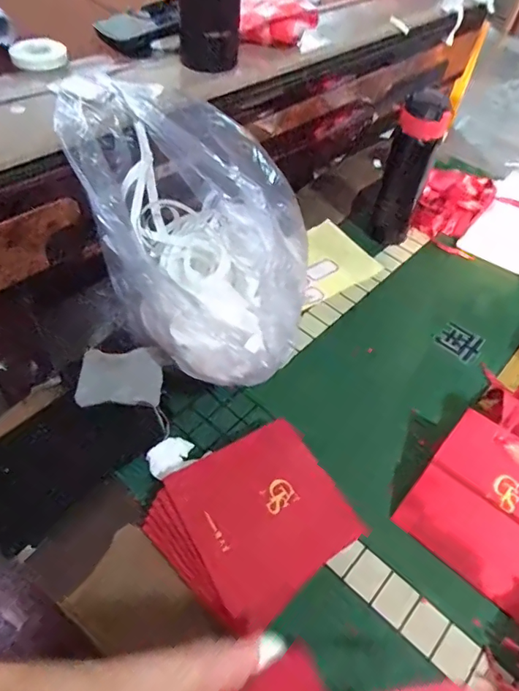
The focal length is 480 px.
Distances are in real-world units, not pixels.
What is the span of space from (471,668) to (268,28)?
2.211ft

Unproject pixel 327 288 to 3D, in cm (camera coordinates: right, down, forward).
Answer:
(9.6, -8.1, 69.0)

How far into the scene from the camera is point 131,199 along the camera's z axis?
448 mm

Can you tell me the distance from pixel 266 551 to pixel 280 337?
202 millimetres

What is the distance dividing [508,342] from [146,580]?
1.740 ft

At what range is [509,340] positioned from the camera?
65.2 cm

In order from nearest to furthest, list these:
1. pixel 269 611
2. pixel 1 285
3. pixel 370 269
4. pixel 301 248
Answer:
pixel 269 611 < pixel 1 285 < pixel 301 248 < pixel 370 269

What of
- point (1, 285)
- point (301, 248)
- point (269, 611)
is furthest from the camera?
point (301, 248)

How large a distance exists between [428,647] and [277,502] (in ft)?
0.578

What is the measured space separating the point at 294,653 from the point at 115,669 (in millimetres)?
115

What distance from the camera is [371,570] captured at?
1.504ft

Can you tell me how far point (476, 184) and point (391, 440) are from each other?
52.6 centimetres

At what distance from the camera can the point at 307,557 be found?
0.434 m

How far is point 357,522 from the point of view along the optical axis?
451 mm

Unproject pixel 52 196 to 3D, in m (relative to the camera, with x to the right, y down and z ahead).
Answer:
(-0.189, -0.136, 0.441)

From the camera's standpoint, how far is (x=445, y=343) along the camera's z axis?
638 mm

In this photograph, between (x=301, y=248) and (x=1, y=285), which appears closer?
(x=1, y=285)

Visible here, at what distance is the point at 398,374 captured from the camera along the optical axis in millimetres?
610

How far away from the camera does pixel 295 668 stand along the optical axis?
318mm

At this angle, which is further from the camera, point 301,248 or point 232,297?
point 301,248

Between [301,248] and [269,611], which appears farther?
[301,248]

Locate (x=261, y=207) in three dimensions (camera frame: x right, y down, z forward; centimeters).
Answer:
(0.2, -14.1, 49.6)

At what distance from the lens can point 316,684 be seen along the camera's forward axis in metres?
0.317
